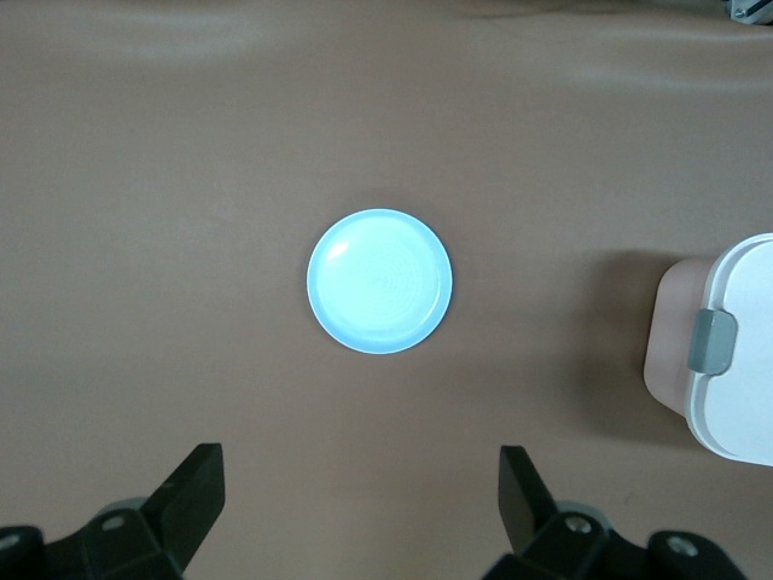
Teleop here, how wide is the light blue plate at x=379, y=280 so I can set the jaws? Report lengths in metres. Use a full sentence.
The light blue plate at x=379, y=280 is approximately 0.186 metres in width.
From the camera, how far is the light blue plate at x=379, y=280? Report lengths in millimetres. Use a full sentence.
Seen from the camera, the light blue plate at x=379, y=280 lies at a depth of 614 millimetres.
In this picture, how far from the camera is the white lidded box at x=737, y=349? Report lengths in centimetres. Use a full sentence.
The white lidded box at x=737, y=349 has a depth from the camera of 47.0 centimetres.
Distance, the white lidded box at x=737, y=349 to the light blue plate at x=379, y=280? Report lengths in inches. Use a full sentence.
The segment joining the white lidded box at x=737, y=349 and the light blue plate at x=379, y=280 has a length of 15.7 inches.
